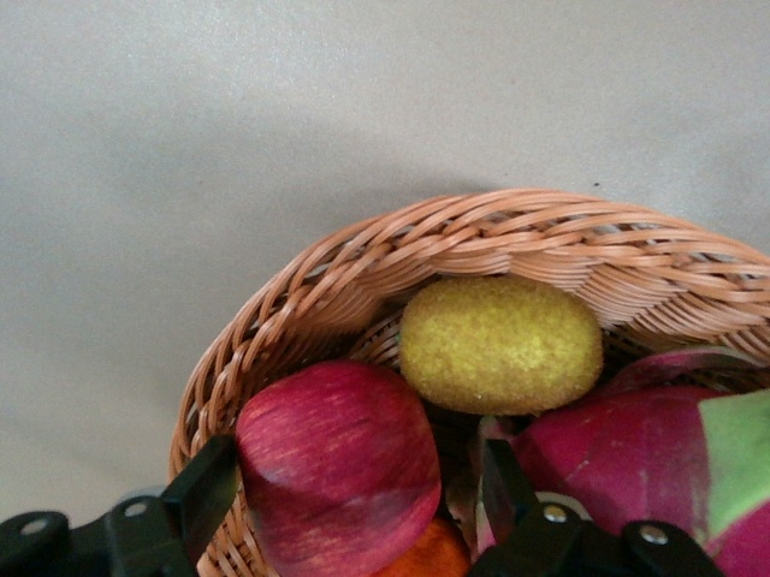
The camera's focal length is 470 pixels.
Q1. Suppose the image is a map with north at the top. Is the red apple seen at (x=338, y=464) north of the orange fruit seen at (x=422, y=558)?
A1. Yes.

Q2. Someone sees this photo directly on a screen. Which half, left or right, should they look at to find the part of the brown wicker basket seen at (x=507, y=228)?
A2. Right.

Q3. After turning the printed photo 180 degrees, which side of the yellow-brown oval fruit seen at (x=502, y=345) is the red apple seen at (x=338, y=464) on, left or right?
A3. Right.

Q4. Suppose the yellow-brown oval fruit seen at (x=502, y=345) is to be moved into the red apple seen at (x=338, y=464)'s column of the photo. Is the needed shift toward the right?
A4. No.

